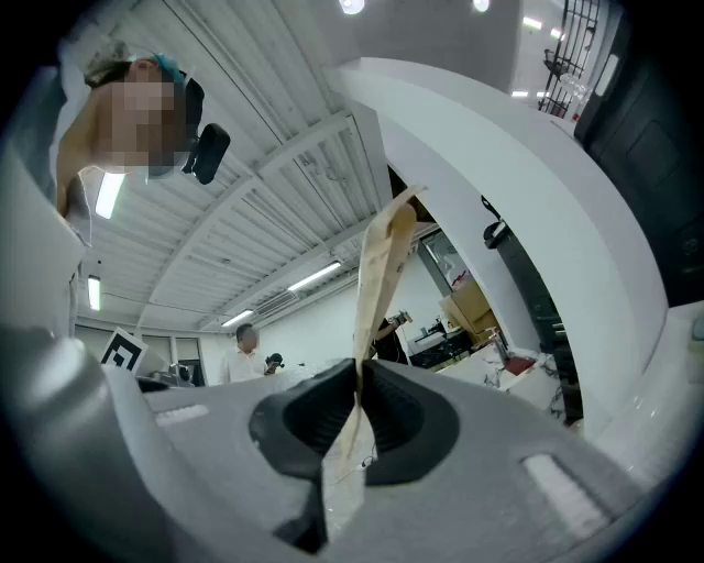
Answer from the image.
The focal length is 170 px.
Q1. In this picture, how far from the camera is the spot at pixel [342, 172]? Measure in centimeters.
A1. 184.6 centimeters.

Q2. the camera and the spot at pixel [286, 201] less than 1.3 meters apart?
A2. No.

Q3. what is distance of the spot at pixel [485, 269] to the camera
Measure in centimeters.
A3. 102.8 centimeters.

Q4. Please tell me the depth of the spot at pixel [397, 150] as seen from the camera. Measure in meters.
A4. 1.539 meters.

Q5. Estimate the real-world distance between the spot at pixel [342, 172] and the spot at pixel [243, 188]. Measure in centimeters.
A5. 114.5 centimeters.

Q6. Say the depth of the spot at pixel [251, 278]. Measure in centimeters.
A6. 300.9 centimeters.

